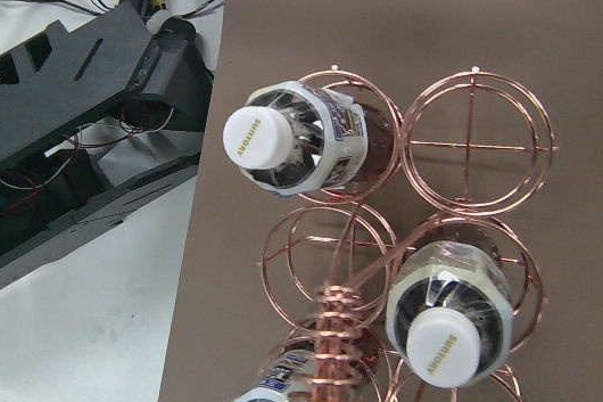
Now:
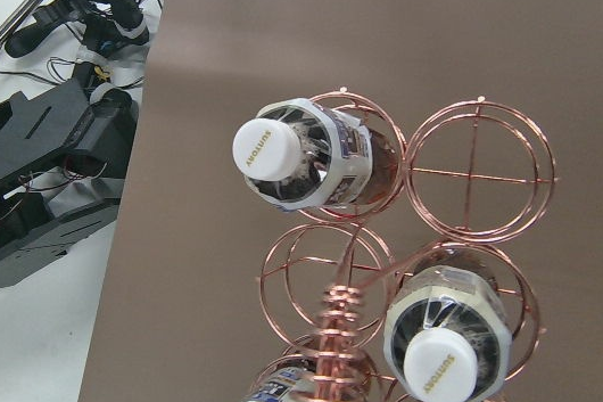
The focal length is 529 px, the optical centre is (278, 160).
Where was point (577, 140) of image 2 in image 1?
out of view
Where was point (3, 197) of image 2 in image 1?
[45, 155]
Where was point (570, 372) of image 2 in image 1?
out of view
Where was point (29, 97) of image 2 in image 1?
[69, 28]
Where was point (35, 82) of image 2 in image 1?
[71, 12]
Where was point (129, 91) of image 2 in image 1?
[191, 21]
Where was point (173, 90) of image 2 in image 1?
[264, 13]
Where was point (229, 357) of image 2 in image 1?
hidden
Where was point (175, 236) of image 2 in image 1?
[273, 202]
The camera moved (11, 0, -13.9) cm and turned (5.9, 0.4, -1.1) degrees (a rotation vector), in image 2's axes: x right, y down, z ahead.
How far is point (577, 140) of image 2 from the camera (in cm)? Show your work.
Same point in image 1: out of view, so can't triangulate
Depth by eye ≈ 53.2 cm
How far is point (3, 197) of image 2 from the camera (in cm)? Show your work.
Same point in image 1: (45, 155)
Lens distortion: small
With the camera's turn undone = (45, 155) rotated by (-5.9, -0.4, 1.1) degrees = (39, 205)
Disparity in x = 39 - 3 = 36 px
Pixels from centre = 39 - 278 = -239 px
Depth = (focal length * move right - pixels from centre * move ahead) / disparity = (529 * 11 - (-239) * (-13.9)) / 36 = (5819 - 3322.1) / 36 = 2496.9 / 36 = 69.4 cm
